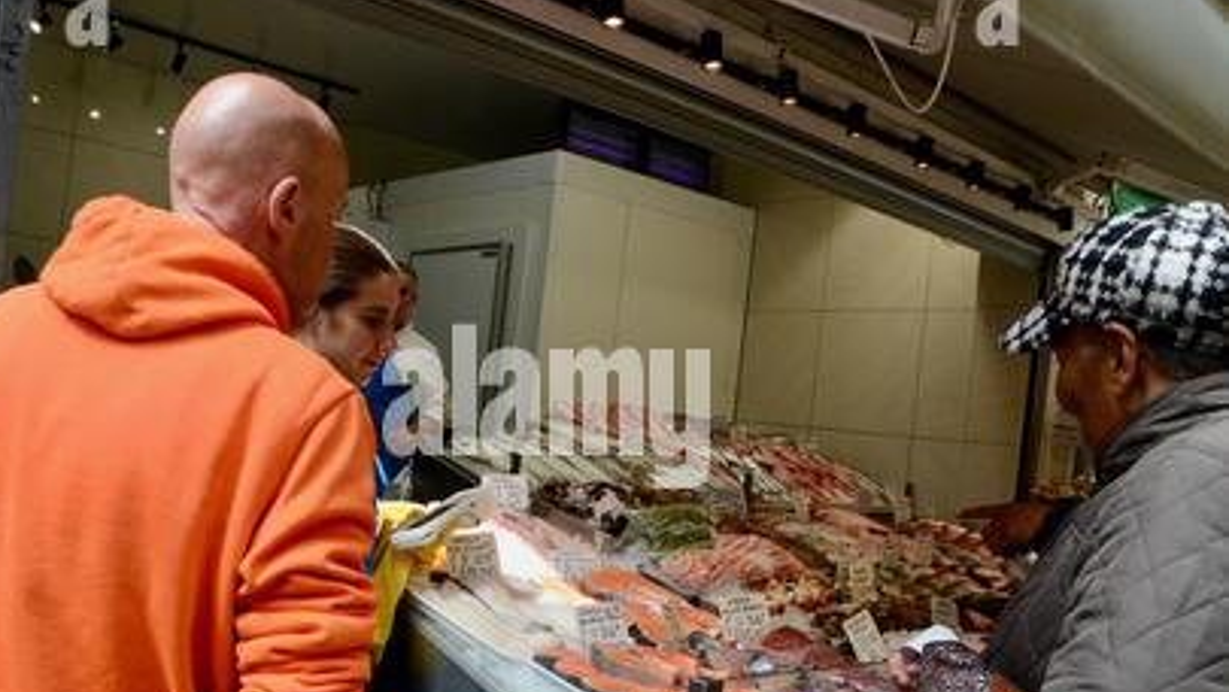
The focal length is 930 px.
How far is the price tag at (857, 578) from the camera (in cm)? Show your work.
Opposite edges: (859, 557), (859, 605)
True size ≈ 13.2 cm
Apparent size = 605 - 557 = 48 px
Depth = focal length · true size / apparent size = 930 · 13.2 / 48 = 255.8 cm
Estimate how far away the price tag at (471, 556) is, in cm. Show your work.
Opposite edges: (471, 528), (471, 585)
True size ≈ 12.8 cm
Apparent size = 585 - 528 = 57 px
Depth = focal length · true size / apparent size = 930 · 12.8 / 57 = 208.8 cm
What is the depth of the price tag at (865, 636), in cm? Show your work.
Opposite edges: (854, 613), (877, 663)
True size ≈ 12.1 cm
Apparent size = √((877 - 854)² + (663 - 613)²) = 55 px
Depth = focal length · true size / apparent size = 930 · 12.1 / 55 = 204.6 cm
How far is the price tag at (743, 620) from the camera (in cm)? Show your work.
Opposite edges: (744, 590), (744, 644)
True size ≈ 11.9 cm
Apparent size = 644 - 590 = 54 px
Depth = focal length · true size / apparent size = 930 · 11.9 / 54 = 204.9 cm
